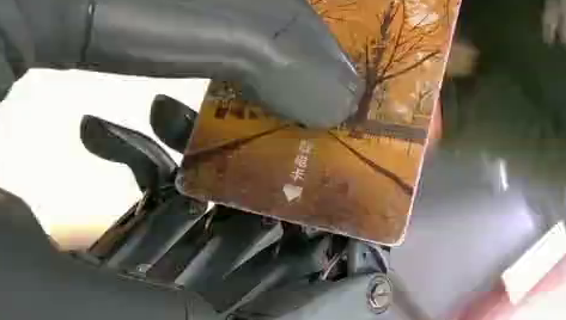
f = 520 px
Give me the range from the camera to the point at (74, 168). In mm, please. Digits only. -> 435
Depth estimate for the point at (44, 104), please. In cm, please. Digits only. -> 39
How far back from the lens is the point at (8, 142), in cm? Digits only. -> 39
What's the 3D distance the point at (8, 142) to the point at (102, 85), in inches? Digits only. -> 3
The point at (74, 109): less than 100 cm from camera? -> yes
